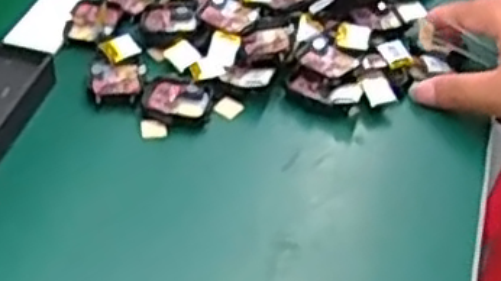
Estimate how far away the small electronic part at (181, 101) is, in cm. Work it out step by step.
Endpoints: (141, 96), (212, 107)
Actual span ≈ 4.7 cm
Span in pixels = √((212 - 141)² + (107 - 96)²) = 72 px
Focal length ≈ 900 px
Depth = focal length × actual span / span in pixels = 900 × 4.7 / 72 = 58.8 cm
